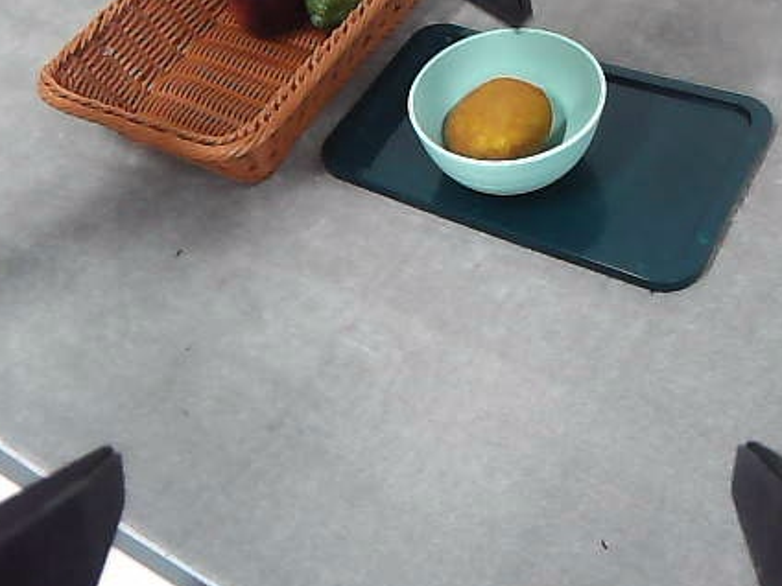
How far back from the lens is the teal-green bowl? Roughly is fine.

I'd say 21 inches.

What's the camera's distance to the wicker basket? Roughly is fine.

25 inches or so.

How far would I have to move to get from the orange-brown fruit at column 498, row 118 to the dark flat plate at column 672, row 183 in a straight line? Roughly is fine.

Best guess: 5 inches.

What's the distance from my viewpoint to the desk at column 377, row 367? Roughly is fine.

Around 19 inches.

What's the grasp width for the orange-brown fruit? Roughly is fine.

3 inches or so.

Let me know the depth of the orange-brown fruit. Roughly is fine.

The orange-brown fruit sits about 20 inches away.

